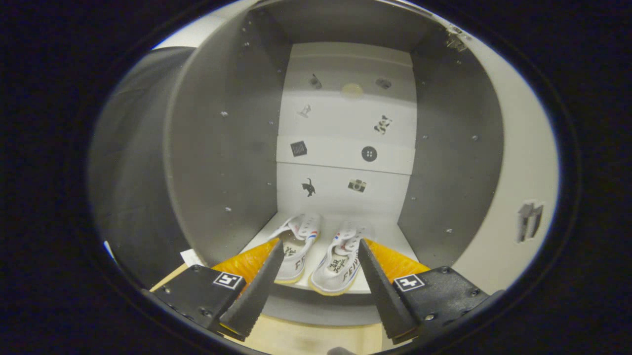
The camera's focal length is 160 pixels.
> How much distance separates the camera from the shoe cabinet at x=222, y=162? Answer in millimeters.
Its depth is about 205 mm.
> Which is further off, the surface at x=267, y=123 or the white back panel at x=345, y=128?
The white back panel at x=345, y=128 is more distant.
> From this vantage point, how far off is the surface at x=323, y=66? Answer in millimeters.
That's 339 mm.
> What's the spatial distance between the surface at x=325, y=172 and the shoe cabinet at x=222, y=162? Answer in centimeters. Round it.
approx 26 cm
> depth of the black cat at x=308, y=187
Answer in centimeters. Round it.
It's 43 cm away.
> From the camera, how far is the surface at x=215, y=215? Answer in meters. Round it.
Around 0.19 m.
